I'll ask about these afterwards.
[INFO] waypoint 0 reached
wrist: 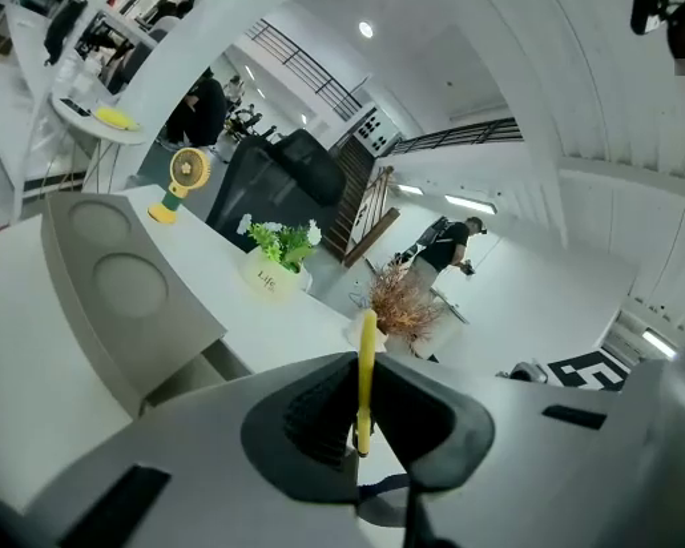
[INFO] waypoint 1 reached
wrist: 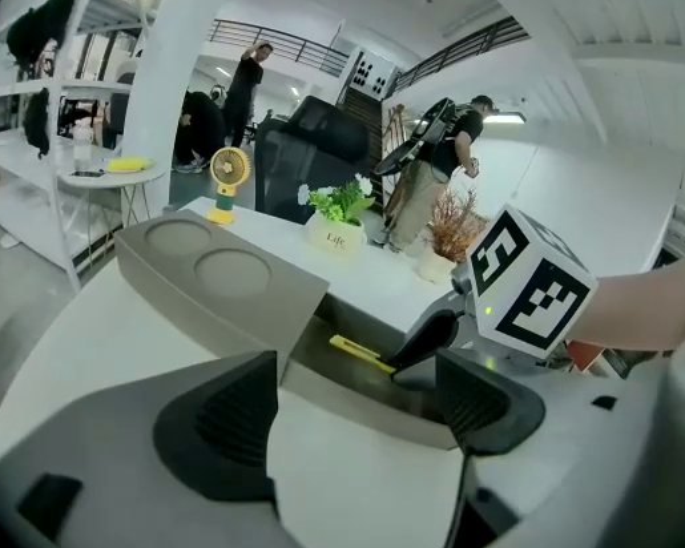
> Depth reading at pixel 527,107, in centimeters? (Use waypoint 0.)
86
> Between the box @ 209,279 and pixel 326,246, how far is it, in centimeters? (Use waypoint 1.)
29
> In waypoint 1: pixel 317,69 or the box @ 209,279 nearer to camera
box @ 209,279
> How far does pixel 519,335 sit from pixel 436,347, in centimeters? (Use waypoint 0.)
105
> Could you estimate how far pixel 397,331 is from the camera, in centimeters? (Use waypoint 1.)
25
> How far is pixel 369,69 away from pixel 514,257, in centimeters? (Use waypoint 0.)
718
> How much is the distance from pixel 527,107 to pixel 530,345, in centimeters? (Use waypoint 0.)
247
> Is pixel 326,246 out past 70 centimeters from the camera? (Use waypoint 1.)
No
